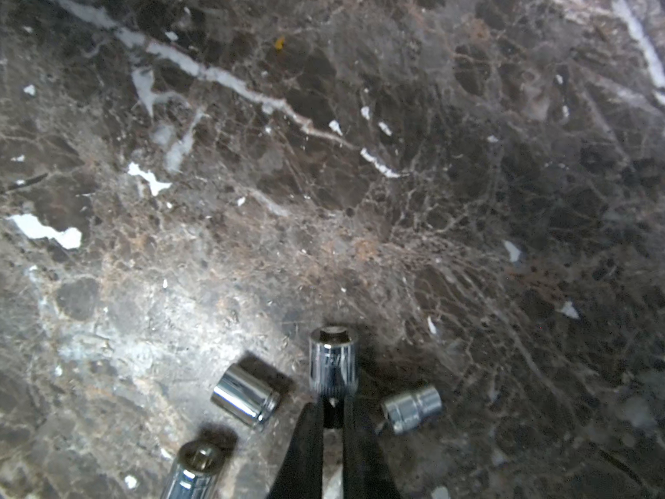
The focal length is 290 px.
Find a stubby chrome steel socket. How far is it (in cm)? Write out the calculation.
Pixel: (407, 407)
Edges: (386, 418), (440, 398)
Span in the image = sqrt((440 - 386)^2 + (418 - 398)^2) = 58 px
True span ≈ 2.0 cm
Depth = focal length * true span / span in the image = 290 * 2.0 / 58 = 10.0 cm
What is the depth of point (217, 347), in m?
0.111
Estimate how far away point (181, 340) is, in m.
0.112
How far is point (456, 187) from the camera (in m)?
0.113
